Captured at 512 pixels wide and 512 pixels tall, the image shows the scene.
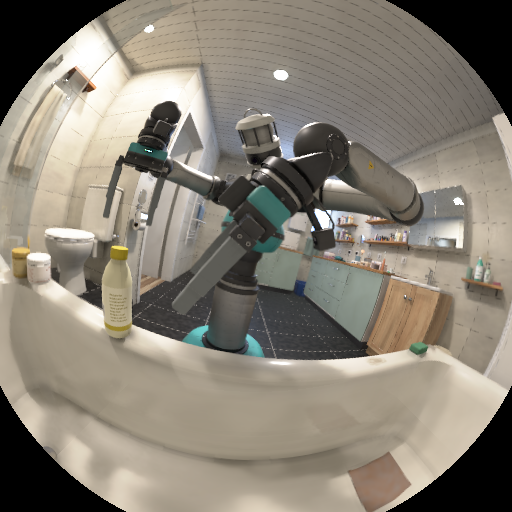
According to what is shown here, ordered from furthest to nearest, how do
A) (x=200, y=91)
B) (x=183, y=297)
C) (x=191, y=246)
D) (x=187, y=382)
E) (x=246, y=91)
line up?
(x=191, y=246) → (x=246, y=91) → (x=200, y=91) → (x=187, y=382) → (x=183, y=297)

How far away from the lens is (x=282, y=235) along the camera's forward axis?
1.802ft

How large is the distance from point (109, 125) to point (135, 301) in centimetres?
179.7

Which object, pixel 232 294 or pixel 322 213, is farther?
pixel 322 213

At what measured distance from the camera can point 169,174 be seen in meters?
0.492

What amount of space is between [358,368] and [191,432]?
460 mm

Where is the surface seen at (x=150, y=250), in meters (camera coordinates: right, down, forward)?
(-1.520, -0.079, 2.174)

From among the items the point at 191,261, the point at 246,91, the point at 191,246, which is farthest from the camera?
the point at 191,261

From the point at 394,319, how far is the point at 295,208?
5.436 ft

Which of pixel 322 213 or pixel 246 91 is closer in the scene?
pixel 246 91

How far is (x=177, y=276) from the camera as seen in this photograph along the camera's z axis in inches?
103.44

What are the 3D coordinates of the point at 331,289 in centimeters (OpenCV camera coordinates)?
(107.0, 47.5, 226.3)

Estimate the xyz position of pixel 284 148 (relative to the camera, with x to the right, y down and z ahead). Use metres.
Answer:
(0.494, -1.864, 2.574)

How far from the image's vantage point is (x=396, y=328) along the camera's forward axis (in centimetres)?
106.4

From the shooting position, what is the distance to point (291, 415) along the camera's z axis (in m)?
0.276

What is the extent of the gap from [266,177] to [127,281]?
295 millimetres

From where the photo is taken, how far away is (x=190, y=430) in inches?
9.85

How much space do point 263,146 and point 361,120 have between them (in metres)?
1.938

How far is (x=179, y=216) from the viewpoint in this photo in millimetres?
2221

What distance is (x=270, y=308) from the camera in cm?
229.6

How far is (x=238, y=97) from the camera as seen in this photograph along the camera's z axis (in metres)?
1.492

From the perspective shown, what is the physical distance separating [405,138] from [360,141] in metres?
0.666

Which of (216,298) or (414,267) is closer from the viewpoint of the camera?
(216,298)
